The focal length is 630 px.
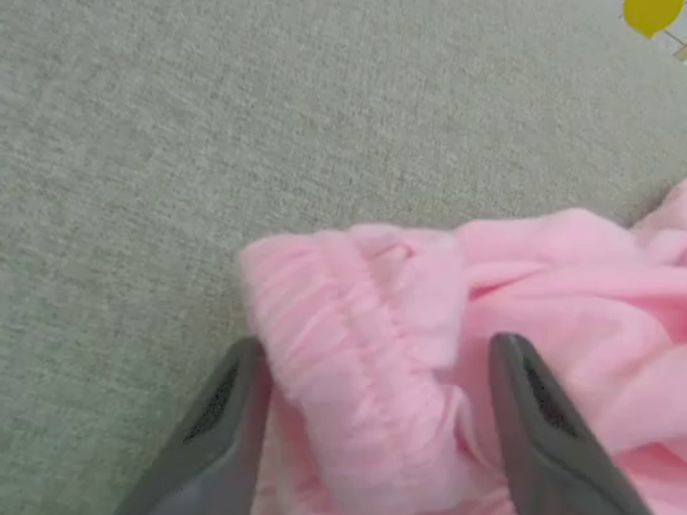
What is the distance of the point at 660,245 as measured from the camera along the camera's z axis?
18.4cm

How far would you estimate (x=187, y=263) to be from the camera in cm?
12.8

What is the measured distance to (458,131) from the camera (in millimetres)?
187

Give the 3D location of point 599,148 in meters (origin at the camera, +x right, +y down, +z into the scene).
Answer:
(0.088, -0.038, 0.221)

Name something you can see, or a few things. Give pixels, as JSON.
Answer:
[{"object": "band", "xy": [377, 348]}]

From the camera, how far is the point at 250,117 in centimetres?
15.4

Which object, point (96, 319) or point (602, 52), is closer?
point (96, 319)

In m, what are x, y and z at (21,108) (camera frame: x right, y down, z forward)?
(-0.064, -0.029, 0.129)

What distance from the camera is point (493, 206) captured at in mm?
178

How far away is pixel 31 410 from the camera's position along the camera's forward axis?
0.341 feet

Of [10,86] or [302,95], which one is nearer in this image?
[10,86]

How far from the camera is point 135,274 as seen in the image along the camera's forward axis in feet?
0.40

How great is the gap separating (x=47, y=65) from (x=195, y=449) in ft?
0.31

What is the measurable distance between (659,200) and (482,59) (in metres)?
0.08

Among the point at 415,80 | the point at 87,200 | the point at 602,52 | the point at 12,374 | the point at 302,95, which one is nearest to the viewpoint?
the point at 12,374

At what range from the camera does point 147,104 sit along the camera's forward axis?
5.60 inches

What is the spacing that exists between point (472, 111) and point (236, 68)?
0.242 feet

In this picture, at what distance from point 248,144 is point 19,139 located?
0.05 metres
